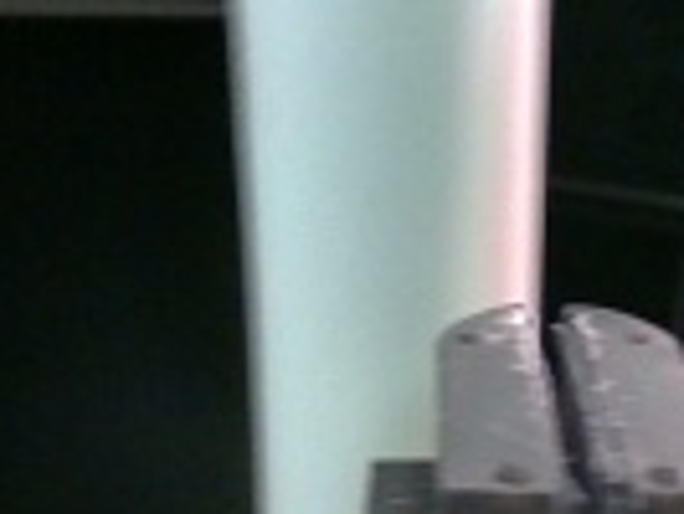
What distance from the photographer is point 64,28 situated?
3.805ft

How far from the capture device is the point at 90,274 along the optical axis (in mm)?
1222

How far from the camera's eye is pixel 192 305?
4.253ft

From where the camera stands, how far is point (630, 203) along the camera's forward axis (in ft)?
4.327

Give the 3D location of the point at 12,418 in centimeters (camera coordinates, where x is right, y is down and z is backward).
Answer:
(-33.9, 17.1, -120.4)

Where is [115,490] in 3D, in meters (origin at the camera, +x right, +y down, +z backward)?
(-0.252, 0.266, -1.284)

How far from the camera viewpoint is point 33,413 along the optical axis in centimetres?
121.5

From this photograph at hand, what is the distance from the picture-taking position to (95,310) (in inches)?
48.53

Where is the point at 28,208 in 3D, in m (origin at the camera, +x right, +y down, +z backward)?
(-0.308, -0.046, -1.173)

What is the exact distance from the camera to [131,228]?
123.7cm

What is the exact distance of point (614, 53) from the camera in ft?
4.471

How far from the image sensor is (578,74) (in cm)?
138.0
